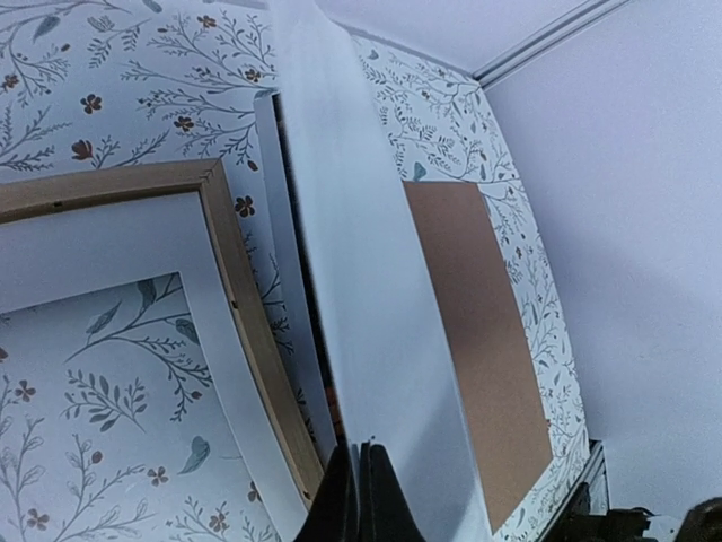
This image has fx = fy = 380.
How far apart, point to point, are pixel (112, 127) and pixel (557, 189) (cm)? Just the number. 65.0
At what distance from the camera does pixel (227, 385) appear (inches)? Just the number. 8.4
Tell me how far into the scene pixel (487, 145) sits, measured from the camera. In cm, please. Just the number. 55.4
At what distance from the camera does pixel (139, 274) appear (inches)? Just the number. 7.9
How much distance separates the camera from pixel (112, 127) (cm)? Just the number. 22.0
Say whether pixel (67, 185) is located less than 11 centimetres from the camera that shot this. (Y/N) N
